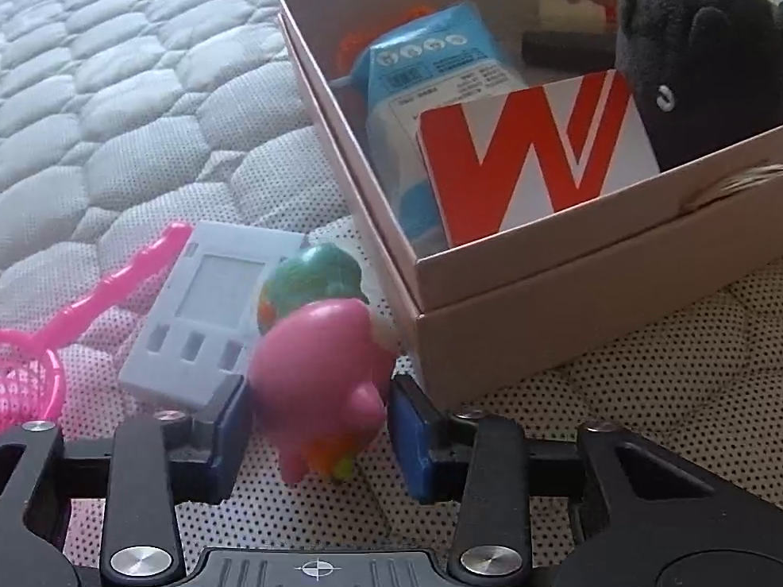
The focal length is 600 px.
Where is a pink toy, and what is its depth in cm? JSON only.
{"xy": [320, 374], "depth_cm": 13.6}
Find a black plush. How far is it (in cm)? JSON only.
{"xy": [703, 48], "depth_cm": 15.8}
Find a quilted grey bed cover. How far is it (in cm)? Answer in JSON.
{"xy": [108, 87], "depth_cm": 39.5}
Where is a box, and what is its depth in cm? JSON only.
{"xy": [496, 310], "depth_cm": 14.6}
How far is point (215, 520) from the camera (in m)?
0.174
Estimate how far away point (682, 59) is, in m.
0.163
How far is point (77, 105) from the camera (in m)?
0.388
